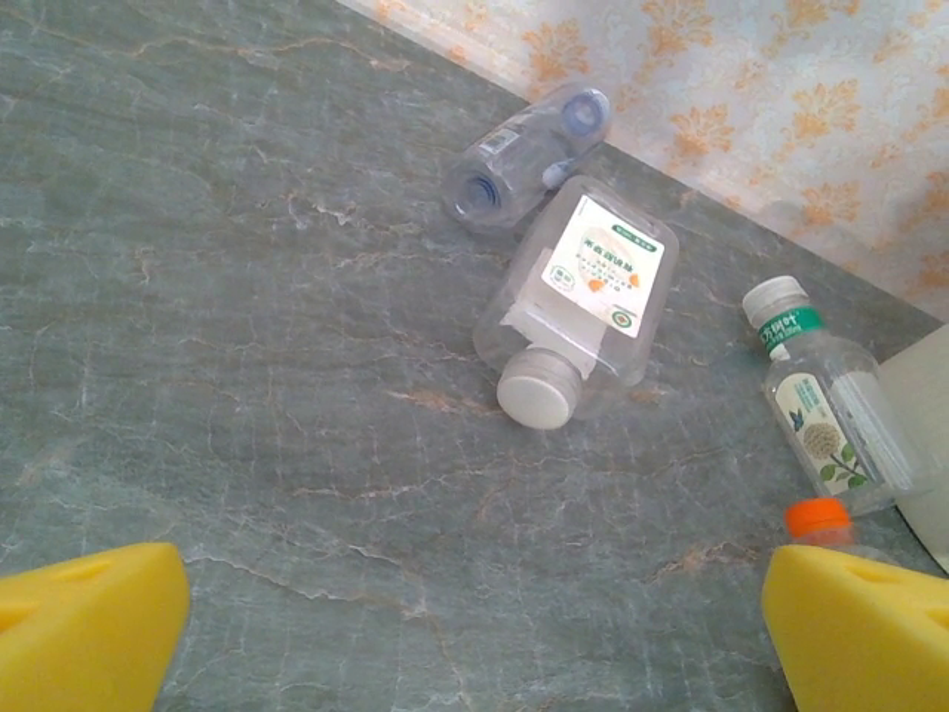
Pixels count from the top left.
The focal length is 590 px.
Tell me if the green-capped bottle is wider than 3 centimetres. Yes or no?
yes

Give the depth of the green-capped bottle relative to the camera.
Around 34.4 centimetres.

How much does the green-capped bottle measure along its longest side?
Around 16.1 centimetres, longest side.

